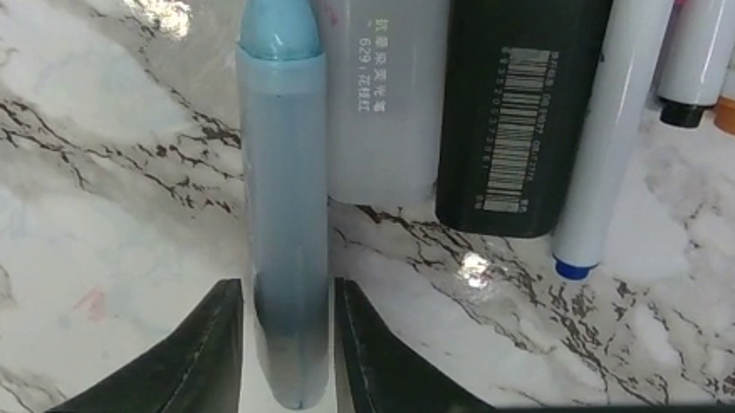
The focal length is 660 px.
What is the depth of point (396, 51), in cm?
11.7
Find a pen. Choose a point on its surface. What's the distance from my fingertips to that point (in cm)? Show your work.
Where the fingertips would meet: pixel (288, 295), depth ≈ 14.9 cm
Pen: pixel (279, 52), depth ≈ 11.3 cm
Forward = object depth − fingertip depth = 11.3 − 14.9 = -3.6 cm
Right of the fingertips ≈ 0.0 cm
Down from the fingertips ≈ -4.6 cm
Straight-line distance = √(forward² + right² + down²) = √((-3.6)² + 0.0² + (-4.6)²) = 5.8 cm
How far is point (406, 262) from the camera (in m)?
0.151
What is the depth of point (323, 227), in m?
0.131
